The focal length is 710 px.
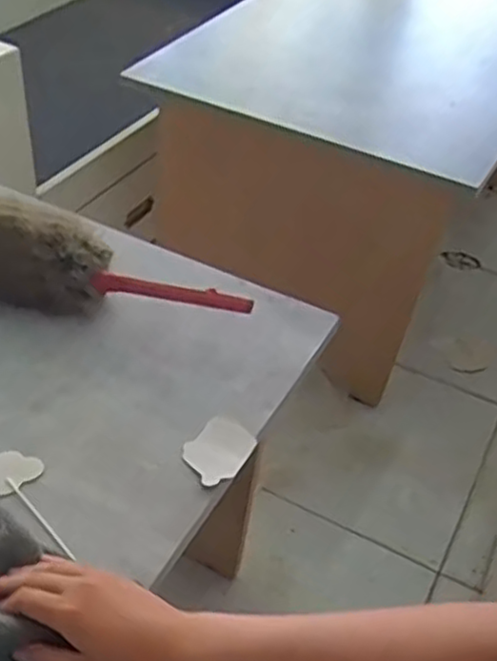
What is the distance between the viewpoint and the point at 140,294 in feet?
2.309

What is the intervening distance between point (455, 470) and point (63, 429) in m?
0.874

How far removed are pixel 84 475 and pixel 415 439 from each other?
2.877ft

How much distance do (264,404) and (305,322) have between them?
11.8 cm

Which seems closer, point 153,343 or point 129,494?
point 129,494

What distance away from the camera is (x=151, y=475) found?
567 millimetres

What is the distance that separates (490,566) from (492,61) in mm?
760

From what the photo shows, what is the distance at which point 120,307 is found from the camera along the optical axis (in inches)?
27.83

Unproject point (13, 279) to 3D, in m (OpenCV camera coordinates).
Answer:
(-0.227, -0.049, 0.685)

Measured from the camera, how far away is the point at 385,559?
3.582 ft

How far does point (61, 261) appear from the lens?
2.212 feet

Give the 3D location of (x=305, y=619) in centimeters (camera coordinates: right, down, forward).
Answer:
(3.5, 17.7, 42.3)

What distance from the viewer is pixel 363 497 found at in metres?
1.191

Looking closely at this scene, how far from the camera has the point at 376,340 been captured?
51.69 inches

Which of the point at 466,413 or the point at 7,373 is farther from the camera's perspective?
the point at 466,413

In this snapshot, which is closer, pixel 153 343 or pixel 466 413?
pixel 153 343

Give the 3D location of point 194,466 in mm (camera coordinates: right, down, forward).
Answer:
(-44, 112, 575)

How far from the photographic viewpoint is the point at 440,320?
4.999ft

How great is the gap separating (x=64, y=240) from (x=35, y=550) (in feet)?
1.014

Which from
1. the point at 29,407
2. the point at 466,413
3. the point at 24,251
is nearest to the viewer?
the point at 29,407

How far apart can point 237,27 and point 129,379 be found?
86.6 cm

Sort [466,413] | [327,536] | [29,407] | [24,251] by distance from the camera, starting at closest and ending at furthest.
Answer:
[29,407]
[24,251]
[327,536]
[466,413]

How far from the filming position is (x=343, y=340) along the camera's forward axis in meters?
1.299
